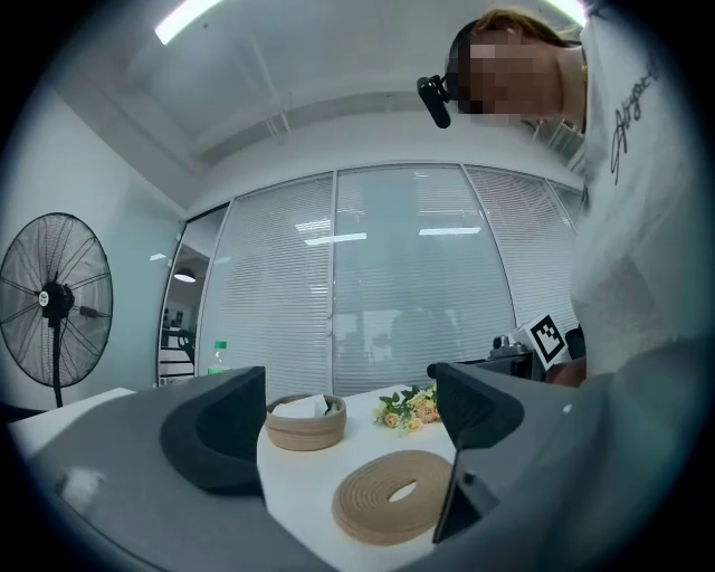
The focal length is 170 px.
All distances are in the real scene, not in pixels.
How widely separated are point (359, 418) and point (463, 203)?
4.606ft

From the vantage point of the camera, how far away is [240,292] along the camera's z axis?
107.9 centimetres

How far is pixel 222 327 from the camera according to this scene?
1.02 m

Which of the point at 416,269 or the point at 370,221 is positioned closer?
the point at 416,269

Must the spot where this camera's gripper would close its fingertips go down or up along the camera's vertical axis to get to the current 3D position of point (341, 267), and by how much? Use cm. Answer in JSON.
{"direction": "up", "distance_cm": 16.4}

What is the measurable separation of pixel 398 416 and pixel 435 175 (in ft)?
5.10

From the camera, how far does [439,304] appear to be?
34.62 inches

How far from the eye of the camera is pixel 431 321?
0.86m

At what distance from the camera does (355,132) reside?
4.794 ft

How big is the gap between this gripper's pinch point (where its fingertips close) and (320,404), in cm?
38.5

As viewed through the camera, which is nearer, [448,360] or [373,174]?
[448,360]

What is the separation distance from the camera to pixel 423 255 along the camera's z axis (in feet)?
3.19

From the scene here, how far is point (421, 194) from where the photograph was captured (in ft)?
3.64

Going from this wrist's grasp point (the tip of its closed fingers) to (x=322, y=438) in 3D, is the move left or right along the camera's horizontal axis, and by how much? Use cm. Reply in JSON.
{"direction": "left", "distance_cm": 8.9}

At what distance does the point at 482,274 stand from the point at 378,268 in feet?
2.11

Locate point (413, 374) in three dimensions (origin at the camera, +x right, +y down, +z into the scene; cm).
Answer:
(28.9, 46.6, 79.6)

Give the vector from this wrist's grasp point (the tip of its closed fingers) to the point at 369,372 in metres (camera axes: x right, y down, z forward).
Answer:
(0.049, 0.403, 0.715)

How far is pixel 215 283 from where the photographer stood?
114.2 centimetres

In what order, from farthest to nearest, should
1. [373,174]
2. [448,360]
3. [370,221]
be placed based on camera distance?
[373,174]
[370,221]
[448,360]

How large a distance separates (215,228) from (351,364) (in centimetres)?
188.0

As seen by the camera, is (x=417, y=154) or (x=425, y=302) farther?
(x=417, y=154)

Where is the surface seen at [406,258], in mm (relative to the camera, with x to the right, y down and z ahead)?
(285, -162, 979)

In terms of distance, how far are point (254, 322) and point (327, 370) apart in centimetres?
58.6

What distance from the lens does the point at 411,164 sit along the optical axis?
1.21 m

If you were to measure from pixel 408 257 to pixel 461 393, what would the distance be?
978 millimetres

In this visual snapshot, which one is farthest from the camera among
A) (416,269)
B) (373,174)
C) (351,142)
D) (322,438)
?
(351,142)

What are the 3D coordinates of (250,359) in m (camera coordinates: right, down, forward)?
(-0.691, 0.474, 0.927)
